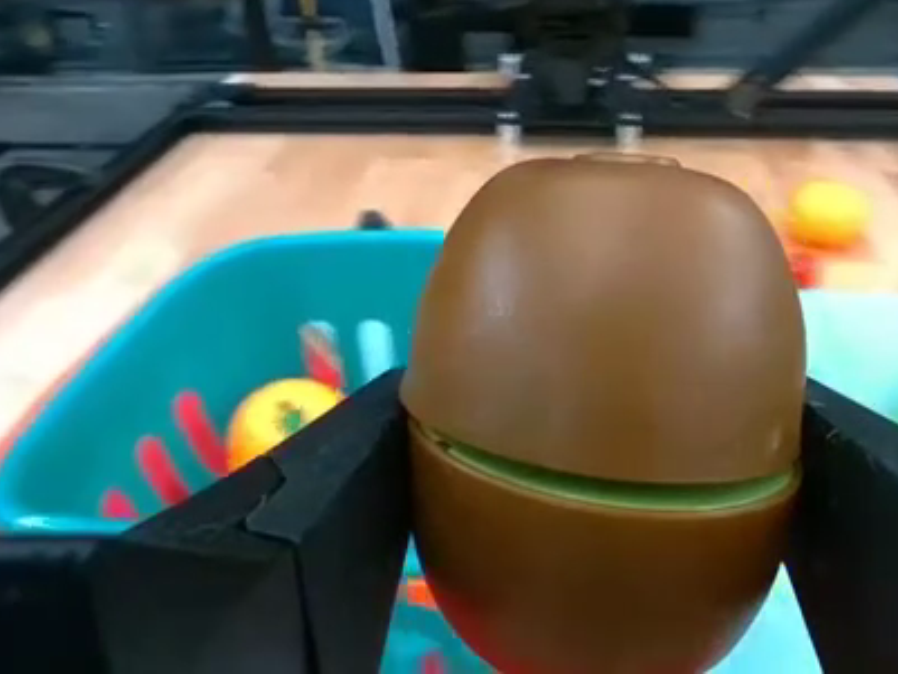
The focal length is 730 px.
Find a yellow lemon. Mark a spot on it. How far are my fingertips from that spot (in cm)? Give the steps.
Where the fingertips would meet: at (589, 406), depth ~ 11.0 cm
Yellow lemon: at (287, 404), depth ~ 30.4 cm
Ahead = object depth - fingertip depth = 30.4 - 11.0 = 19.4 cm
Right of the fingertips ~ -10.8 cm
Down from the fingertips ~ 3.3 cm
Distance = sqrt(ahead**2 + right**2 + down**2) = sqrt(19.4**2 + (-10.8)**2 + 3.3**2) = 22.4 cm
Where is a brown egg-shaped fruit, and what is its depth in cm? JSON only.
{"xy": [607, 341], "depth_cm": 7.6}
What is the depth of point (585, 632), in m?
0.078
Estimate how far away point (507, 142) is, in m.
0.650
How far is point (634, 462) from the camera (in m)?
0.074
